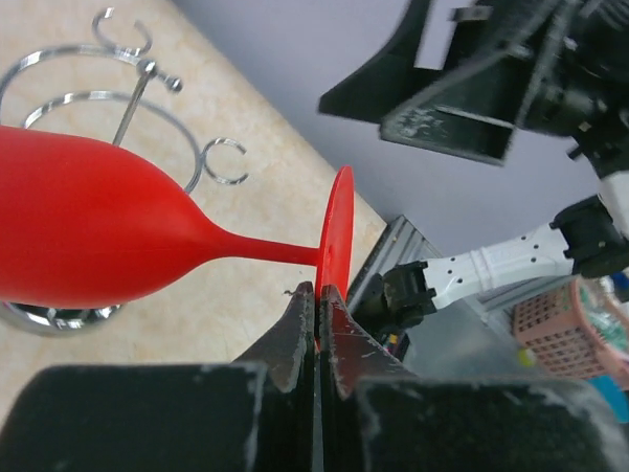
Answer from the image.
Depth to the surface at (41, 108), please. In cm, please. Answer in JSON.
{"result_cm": 55}

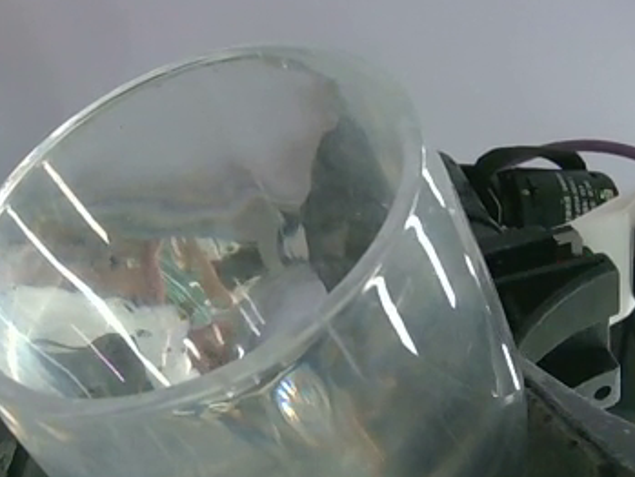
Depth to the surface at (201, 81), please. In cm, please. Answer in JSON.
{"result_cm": 12}

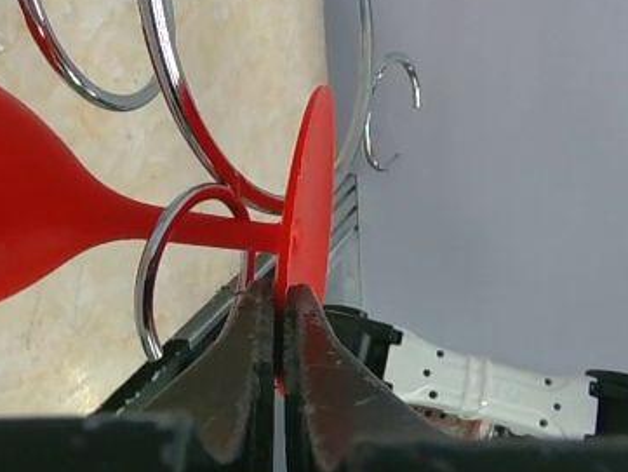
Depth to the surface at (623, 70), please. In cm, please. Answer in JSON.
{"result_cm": 72}

